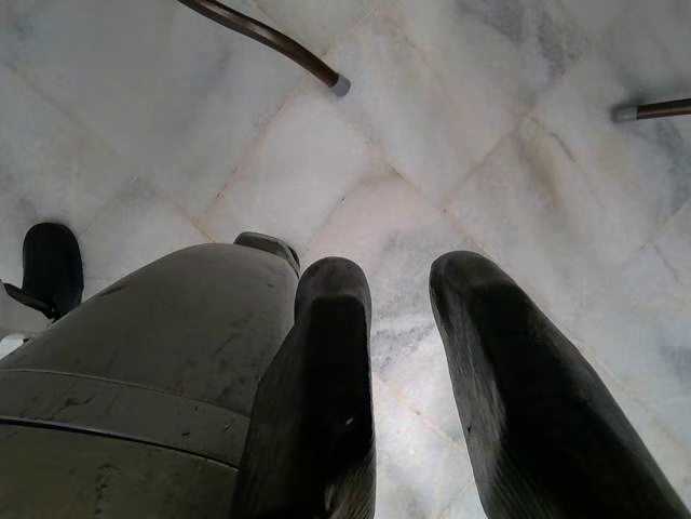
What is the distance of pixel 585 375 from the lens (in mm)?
62

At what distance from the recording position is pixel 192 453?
84 mm

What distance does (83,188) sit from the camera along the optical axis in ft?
1.945

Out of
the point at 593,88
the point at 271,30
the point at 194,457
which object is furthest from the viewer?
the point at 593,88

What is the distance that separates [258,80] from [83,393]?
0.592 m

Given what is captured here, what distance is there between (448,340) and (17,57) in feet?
2.408

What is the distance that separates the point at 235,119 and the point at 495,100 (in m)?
0.375

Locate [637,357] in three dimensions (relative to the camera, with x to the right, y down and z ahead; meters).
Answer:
(0.458, 0.161, 0.683)

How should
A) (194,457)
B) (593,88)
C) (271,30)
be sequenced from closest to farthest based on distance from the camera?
(194,457), (271,30), (593,88)

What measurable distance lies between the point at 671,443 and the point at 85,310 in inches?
34.23

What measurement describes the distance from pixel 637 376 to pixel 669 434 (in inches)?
4.27

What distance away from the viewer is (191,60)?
600 millimetres

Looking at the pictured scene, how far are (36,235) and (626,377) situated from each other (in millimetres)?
884

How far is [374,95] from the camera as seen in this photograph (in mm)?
621

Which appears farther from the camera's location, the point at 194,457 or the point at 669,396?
the point at 669,396

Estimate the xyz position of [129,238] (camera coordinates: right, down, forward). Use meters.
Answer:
(-0.297, -0.022, 0.599)

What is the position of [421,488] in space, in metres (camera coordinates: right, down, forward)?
(0.114, 0.349, 0.654)

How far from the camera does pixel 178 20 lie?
597 millimetres

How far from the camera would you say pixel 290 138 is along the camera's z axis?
61.3 centimetres

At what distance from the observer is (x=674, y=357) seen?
2.257 feet

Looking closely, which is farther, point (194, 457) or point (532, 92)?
point (532, 92)

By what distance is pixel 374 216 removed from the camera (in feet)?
2.067

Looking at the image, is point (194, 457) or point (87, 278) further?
point (87, 278)
